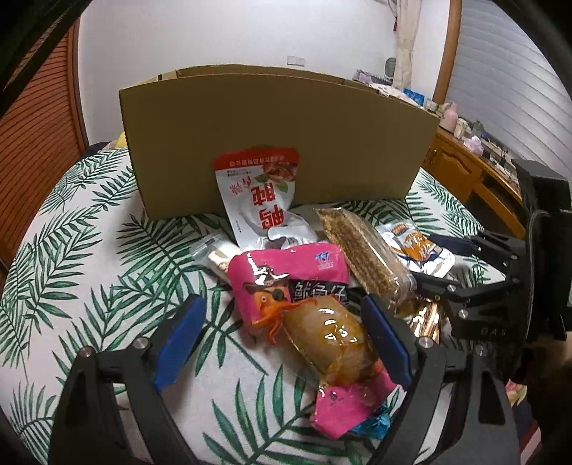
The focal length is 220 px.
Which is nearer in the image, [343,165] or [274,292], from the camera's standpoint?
[274,292]

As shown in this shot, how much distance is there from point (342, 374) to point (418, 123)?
0.23 meters

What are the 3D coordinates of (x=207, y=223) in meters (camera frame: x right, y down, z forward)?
(-0.069, -0.013, 0.188)

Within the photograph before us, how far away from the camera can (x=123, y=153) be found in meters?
0.28

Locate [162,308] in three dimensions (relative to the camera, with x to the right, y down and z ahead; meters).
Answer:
(-0.082, 0.048, 0.126)

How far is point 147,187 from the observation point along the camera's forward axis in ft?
0.51

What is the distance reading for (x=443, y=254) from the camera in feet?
0.58

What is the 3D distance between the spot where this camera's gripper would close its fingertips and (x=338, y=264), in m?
0.04

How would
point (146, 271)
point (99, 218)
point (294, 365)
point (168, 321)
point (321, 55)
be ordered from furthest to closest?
point (321, 55), point (99, 218), point (146, 271), point (294, 365), point (168, 321)

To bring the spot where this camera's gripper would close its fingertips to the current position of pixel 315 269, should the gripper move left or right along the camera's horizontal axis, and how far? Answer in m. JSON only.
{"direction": "right", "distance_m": 0.020}

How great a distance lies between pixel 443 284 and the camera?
127mm

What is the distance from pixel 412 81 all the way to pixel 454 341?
7.488 ft

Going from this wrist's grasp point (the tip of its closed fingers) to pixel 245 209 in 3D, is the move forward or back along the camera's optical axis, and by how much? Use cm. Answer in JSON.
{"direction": "forward", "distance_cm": 3.9}

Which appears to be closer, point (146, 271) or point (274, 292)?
point (274, 292)

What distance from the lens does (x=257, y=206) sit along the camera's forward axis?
0.17 m

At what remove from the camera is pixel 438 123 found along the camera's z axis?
0.596 ft

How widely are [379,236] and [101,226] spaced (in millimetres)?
259

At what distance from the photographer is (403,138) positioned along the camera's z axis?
0.617 ft

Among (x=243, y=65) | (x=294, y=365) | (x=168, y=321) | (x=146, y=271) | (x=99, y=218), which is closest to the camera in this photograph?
(x=168, y=321)

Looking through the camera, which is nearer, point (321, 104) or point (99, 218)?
point (321, 104)

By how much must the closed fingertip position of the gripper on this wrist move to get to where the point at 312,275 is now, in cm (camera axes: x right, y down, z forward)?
(1.7, -1.1, 0.2)

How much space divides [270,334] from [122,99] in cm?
18.3

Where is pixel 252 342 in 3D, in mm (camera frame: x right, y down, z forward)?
(-19, 64, 122)

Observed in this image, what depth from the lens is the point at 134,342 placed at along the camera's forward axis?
64 mm

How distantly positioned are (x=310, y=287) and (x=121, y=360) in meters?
0.11

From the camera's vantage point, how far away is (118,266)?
0.461 feet

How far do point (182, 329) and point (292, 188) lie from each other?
14.2 cm
